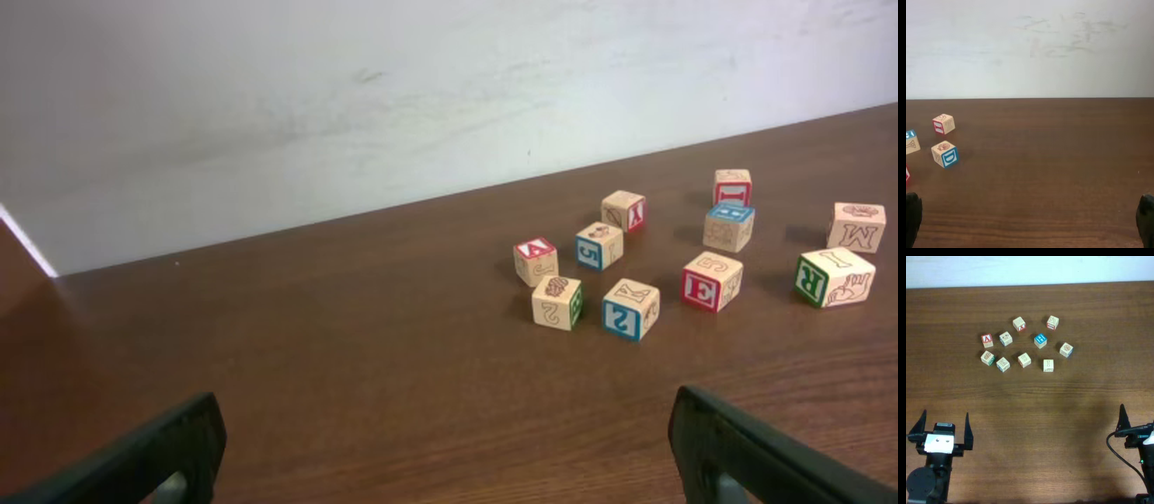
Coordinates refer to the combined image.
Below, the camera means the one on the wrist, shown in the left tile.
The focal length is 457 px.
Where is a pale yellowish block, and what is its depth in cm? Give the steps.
Location: (834, 275)
Opposite edges: (830, 248), (840, 304)
Span in the image = √((840 - 830)² + (304 - 248)²) = 57 px
Actual span ≈ 4.1 cm
Depth = focal length · actual span / span in the image = 457 · 4.1 / 57 = 32.9 cm
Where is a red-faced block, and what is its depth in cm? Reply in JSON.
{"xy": [711, 285], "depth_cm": 33.6}
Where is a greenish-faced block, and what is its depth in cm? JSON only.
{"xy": [557, 302], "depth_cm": 35.0}
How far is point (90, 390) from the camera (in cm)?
41.4
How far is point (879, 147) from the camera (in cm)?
51.8
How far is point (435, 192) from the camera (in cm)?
63.8
